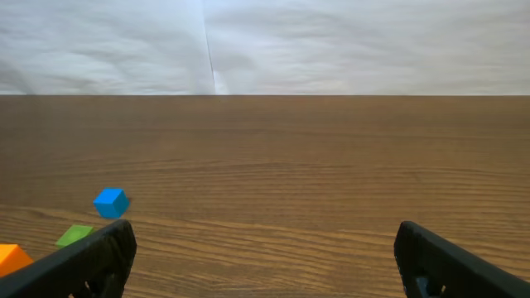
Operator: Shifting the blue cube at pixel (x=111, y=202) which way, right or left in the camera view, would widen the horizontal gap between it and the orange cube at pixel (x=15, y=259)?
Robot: right
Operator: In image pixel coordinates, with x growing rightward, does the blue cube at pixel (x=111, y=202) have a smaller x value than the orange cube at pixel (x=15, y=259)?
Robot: no
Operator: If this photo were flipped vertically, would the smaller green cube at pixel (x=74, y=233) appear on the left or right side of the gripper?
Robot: left
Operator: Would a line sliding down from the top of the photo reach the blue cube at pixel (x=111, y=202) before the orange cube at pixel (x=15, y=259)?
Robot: yes
